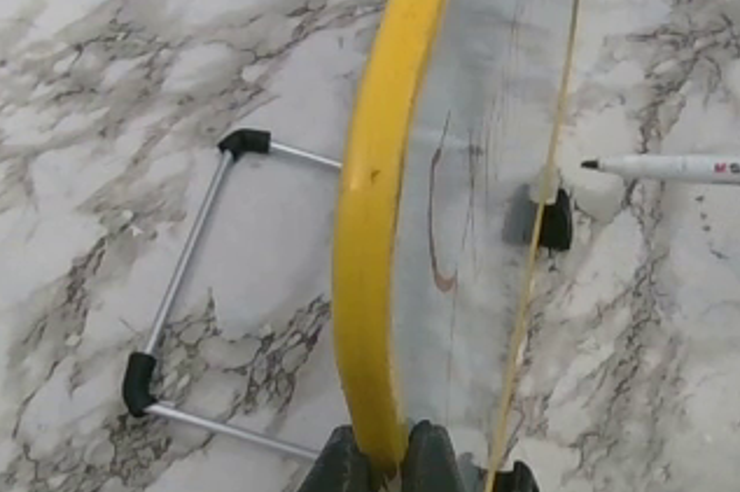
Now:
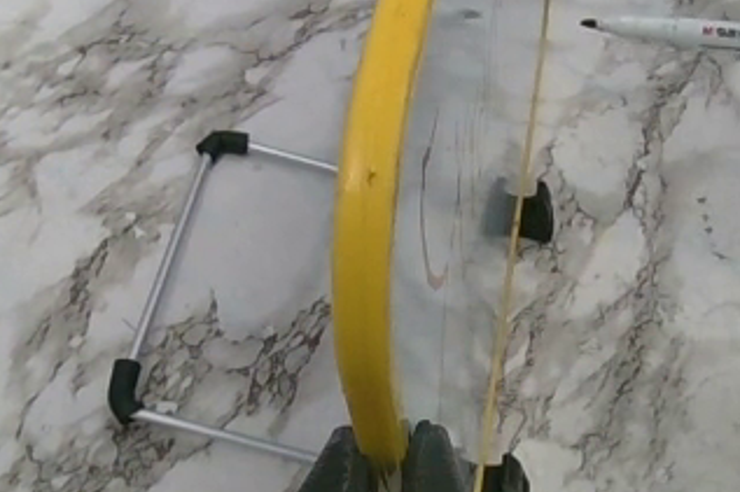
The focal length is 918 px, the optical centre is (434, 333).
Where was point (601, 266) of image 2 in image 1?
[599, 265]
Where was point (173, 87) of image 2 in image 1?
[171, 84]
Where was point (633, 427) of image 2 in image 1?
[631, 426]
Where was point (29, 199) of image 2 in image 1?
[25, 197]
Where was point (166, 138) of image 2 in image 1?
[163, 136]
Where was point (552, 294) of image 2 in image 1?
[550, 293]
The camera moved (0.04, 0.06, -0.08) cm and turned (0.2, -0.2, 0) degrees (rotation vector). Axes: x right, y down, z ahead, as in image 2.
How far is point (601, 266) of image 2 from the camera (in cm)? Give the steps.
Same point in image 1: (599, 265)
Lens distortion: small
Without the rotation = (599, 265) rotated by (-0.2, 0.2, 0) degrees = (602, 268)
Parallax in y = 268 − 266 = 2 px, too small to triangulate
Depth by eye ≈ 45.3 cm
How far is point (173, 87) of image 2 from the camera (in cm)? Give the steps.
Same point in image 1: (171, 84)
Lens distortion: small
Without the rotation = (171, 84) rotated by (-0.2, 0.2, 0) degrees = (175, 88)
Parallax in x = 175 − 173 = 2 px, too small to triangulate
Depth by eye ≈ 44.8 cm
